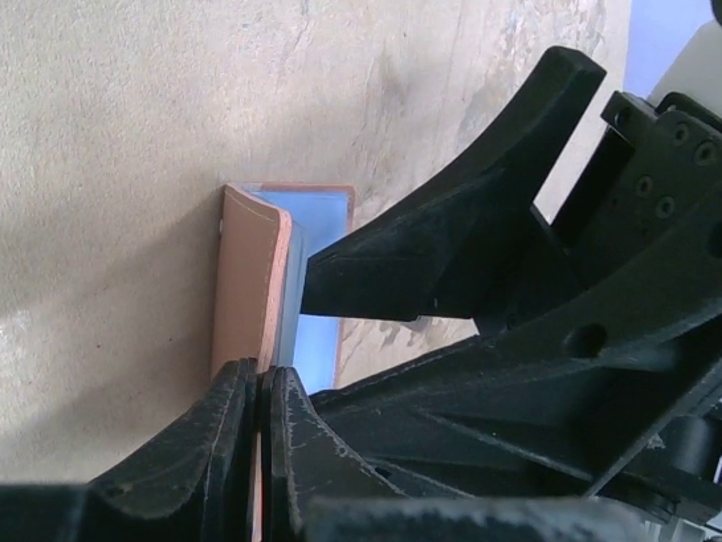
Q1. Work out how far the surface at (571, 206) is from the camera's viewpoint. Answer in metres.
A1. ~0.191 metres.

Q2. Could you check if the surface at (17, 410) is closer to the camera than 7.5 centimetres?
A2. No.

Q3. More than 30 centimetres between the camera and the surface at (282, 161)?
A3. No.

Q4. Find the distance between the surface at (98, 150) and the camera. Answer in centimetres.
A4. ~16.7 centimetres.

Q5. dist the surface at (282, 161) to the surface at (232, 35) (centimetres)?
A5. ~5.2 centimetres.

